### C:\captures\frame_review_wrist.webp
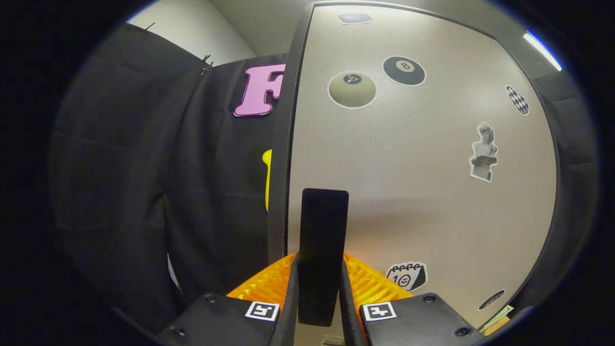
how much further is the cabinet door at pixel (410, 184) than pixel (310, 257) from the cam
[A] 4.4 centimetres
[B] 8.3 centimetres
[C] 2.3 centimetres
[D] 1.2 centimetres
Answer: [C]
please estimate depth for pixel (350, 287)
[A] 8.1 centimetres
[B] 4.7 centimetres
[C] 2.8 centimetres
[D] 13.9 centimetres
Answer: [A]
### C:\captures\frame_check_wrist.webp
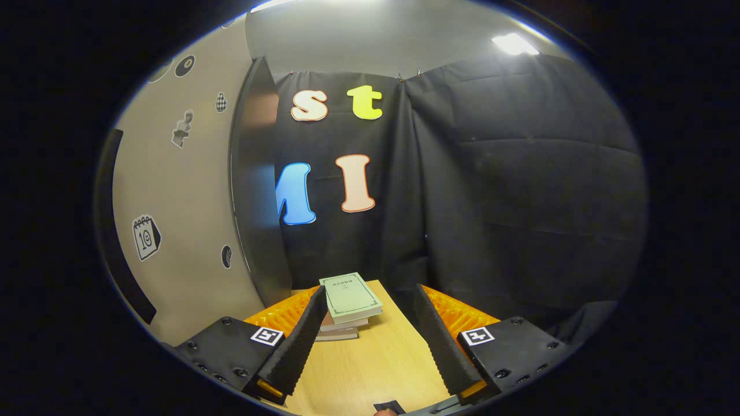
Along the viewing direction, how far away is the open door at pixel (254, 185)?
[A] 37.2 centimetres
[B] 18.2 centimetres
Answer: [A]
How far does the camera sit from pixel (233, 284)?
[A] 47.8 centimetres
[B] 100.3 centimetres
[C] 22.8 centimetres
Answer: [C]
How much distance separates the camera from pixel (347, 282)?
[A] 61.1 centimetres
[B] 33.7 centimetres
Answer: [A]
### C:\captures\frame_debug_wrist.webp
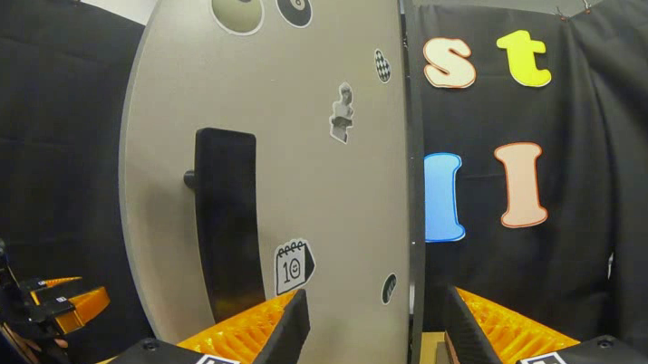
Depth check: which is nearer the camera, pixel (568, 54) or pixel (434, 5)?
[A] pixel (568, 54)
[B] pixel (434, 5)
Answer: [A]
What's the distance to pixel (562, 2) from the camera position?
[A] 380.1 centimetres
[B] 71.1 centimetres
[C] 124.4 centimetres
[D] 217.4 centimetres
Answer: [B]
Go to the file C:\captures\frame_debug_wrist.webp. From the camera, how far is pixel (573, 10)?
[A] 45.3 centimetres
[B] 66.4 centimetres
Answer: [B]
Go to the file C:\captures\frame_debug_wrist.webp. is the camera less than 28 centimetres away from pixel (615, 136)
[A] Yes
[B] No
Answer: [B]
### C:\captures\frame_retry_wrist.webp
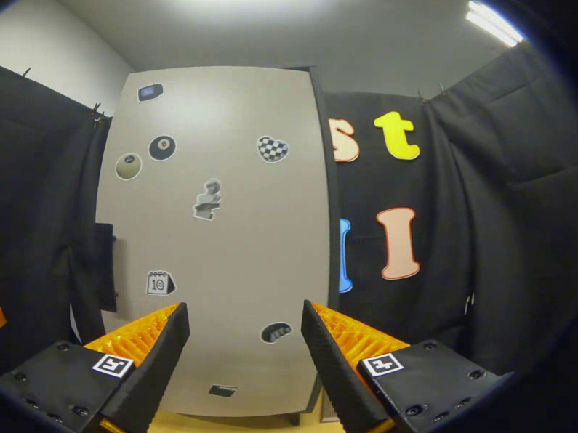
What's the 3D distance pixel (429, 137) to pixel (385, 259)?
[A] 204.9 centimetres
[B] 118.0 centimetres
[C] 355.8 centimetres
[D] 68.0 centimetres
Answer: [D]
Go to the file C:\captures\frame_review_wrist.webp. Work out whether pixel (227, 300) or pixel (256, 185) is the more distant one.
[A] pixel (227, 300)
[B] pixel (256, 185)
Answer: [B]
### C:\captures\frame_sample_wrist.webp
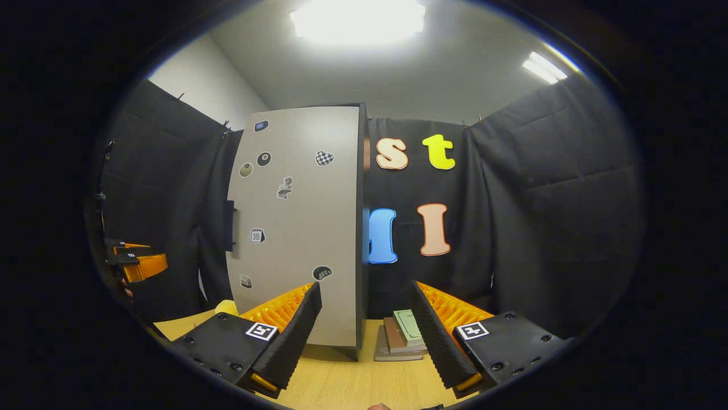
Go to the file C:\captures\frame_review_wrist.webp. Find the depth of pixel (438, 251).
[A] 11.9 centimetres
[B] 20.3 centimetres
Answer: [A]
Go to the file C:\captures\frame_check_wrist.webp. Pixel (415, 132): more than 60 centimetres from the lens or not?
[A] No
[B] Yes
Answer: [B]
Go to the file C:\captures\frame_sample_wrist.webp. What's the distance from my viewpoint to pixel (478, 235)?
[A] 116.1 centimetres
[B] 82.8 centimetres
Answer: [B]
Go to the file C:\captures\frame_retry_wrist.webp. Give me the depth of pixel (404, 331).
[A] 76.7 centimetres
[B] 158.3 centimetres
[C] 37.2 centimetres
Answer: [A]
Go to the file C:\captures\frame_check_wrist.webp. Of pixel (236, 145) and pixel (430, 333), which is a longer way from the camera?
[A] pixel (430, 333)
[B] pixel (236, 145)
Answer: [B]
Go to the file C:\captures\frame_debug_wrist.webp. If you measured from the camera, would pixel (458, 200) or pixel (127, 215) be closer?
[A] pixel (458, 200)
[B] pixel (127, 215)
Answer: [B]
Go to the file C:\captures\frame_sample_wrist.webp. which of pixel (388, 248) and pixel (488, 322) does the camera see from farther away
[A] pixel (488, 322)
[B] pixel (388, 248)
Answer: [B]
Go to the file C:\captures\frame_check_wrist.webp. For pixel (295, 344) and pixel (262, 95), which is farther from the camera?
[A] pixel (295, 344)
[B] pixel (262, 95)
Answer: [B]
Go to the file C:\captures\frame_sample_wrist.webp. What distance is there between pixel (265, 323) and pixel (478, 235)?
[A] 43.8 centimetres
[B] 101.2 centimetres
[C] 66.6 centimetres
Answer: [B]
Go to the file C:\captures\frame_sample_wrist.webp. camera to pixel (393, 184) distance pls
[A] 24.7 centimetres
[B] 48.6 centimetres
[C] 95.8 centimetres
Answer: [C]
